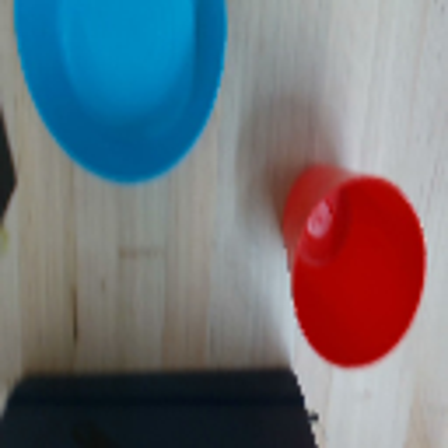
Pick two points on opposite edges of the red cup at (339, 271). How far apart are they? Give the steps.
Actual size ≈ 7.8 cm
Edge pixels: (292, 271), (425, 271)
Size in pixels = 425 - 292 = 133 px
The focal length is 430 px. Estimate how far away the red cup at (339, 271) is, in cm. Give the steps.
Depth = focal length * actual size / size in pixels = 430 * 7.8 / 133 = 25.2 cm
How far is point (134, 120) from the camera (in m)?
0.27
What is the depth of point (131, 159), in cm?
25.8
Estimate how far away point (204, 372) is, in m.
0.30
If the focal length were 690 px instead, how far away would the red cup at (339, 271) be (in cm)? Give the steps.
Depth = focal length * actual size / size in pixels = 690 * 7.8 / 133 = 40.5 cm
